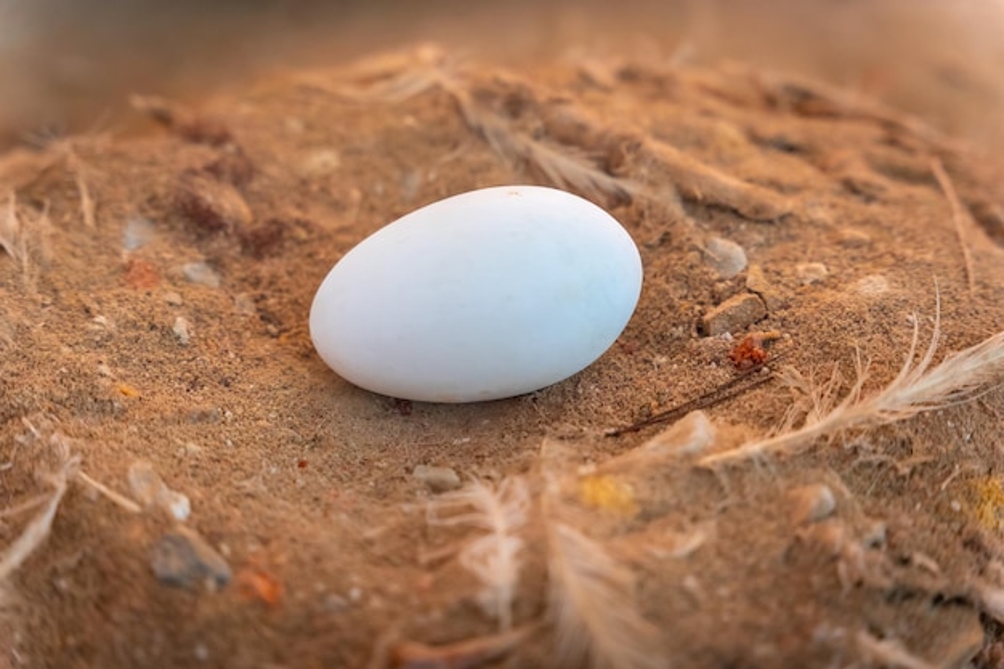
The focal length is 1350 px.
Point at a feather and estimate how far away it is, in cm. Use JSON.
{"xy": [494, 539], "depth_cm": 20.2}
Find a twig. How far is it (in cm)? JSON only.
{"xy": [701, 400], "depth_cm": 23.2}
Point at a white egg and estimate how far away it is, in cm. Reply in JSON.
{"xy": [480, 295], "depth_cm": 21.7}
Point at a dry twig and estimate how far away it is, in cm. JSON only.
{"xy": [956, 218], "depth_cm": 27.1}
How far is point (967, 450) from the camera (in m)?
0.22
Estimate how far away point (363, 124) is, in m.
0.30
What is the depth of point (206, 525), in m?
0.21
